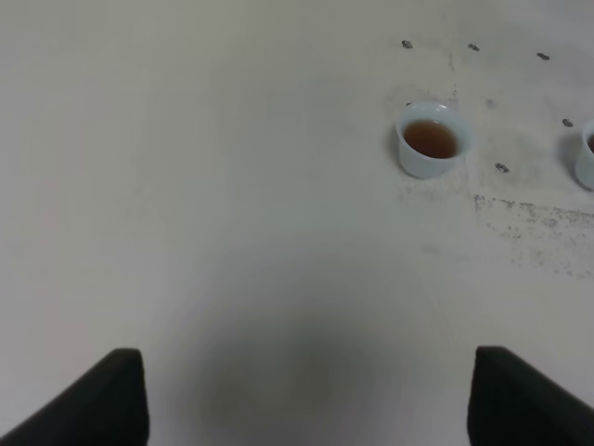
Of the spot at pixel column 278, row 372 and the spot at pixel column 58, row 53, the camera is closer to the spot at pixel column 278, row 372.
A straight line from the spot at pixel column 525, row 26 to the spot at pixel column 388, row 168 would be 272 mm long.
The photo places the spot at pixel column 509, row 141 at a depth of 494 mm.
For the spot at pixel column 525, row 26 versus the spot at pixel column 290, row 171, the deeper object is the spot at pixel column 525, row 26.
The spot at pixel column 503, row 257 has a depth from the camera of 419 mm.
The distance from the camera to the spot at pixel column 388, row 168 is 459 mm.
